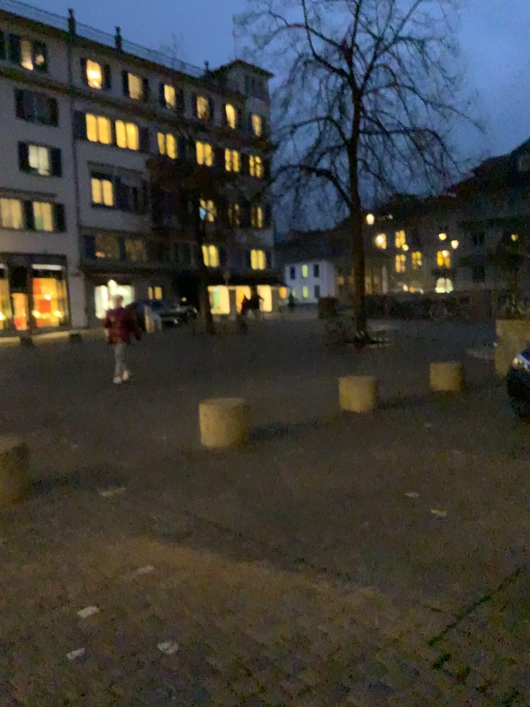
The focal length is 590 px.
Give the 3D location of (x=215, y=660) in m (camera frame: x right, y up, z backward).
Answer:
(-0.19, -1.20, -2.27)

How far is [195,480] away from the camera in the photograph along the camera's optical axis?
4734 mm

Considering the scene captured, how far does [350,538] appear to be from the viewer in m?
3.53

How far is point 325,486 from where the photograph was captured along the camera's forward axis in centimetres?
457

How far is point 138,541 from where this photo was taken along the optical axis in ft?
11.5

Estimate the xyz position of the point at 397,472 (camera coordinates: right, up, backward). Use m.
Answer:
(1.10, -1.04, -4.89)

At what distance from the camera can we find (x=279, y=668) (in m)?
2.22

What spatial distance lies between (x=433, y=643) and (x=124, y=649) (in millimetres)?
1239

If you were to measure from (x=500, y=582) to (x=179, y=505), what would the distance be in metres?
2.15

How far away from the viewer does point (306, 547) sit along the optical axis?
341cm

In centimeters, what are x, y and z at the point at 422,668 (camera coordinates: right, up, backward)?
(60, -121, -223)

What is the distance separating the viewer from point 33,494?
14.4 feet

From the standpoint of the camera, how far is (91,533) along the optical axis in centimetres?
363

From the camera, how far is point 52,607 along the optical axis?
8.94 ft
